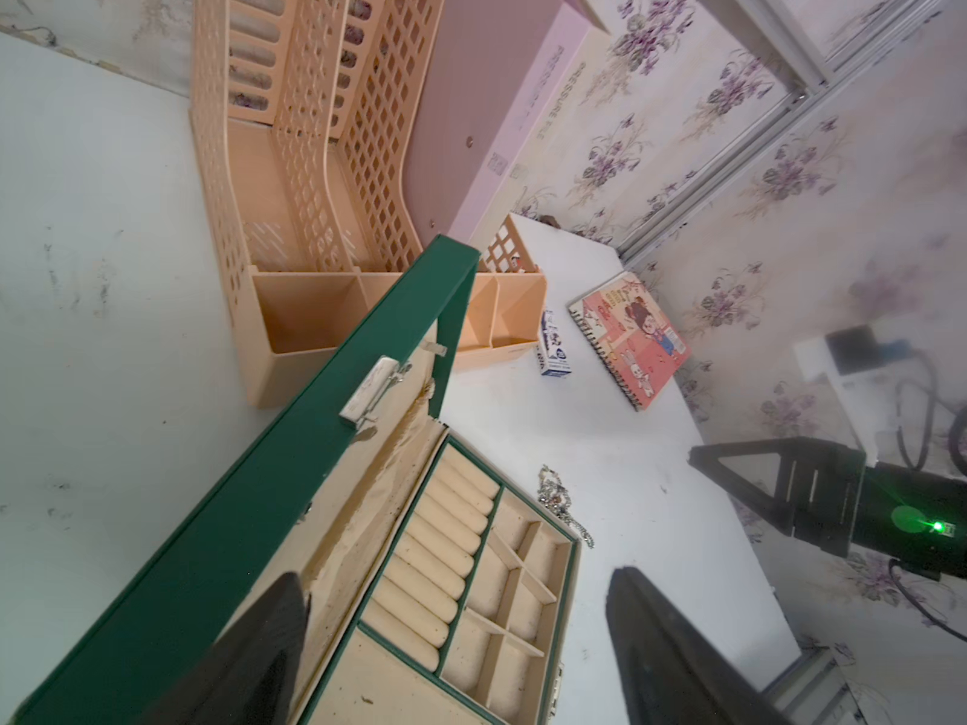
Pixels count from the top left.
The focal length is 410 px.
Q: What left-right shift would put the TCP in line with the lid?
A: 7.9 cm left.
Q: camera to the lid distance pls
A: 10.7 cm.
Q: wrist cam: the lid above or below the jaws' center line, how far
A: 1.9 cm down.
